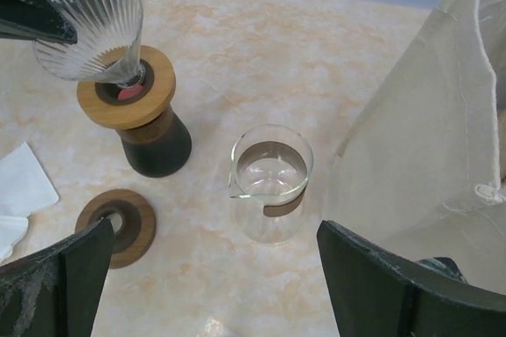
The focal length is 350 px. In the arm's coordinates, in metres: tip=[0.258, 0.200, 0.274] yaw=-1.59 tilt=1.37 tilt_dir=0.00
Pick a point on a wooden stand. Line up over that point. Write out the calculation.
Wooden stand: at (155, 137)
Where the gripper would land: (245, 310)
Error right in the picture ≈ -0.089 m
Error up in the picture ≈ 0.168 m
Picture right, in the arm's axes = (cos(yaw), sin(yaw)) = (cos(-1.59), sin(-1.59)) = (-0.019, -1.000)
Picture up, in the arm's axes = (-sin(yaw), cos(yaw)) = (1.000, -0.019)
Move = error right × picture right + error up × picture up = -0.089 × (-0.019, -1.000) + 0.168 × (1.000, -0.019) = (0.170, 0.086) m
Goal = tip + move = (0.258, 0.200) + (0.170, 0.086) = (0.428, 0.286) m
Length of the move = √(0.170² + 0.086²) = 0.191 m
Lined up to begin with (within 0.02 m)? 0.191 ≥ 0.02, so no
